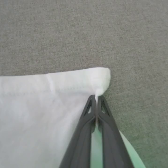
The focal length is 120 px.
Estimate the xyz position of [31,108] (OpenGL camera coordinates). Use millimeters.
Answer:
(-43, -21, -99)

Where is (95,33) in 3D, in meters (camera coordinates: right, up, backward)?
(0.012, 0.053, -0.118)

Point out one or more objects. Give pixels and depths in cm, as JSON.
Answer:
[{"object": "sleeve", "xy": [37, 111], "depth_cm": 9.9}]

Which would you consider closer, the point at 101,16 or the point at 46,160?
the point at 46,160

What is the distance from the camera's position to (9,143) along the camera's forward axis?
94 millimetres

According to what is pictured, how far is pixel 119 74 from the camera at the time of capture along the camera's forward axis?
0.104 meters

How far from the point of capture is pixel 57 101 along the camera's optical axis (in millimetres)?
100

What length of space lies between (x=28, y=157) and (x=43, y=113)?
1.36 inches

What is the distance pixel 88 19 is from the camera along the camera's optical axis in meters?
0.124

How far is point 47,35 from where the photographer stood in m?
0.118

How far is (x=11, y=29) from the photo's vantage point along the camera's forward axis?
12.2cm

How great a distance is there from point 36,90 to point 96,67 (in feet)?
0.181

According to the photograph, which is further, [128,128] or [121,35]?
[121,35]

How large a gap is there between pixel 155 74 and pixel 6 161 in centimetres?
14.5

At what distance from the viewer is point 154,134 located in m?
0.090

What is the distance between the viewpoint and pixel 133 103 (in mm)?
97

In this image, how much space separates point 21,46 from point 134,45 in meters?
0.112
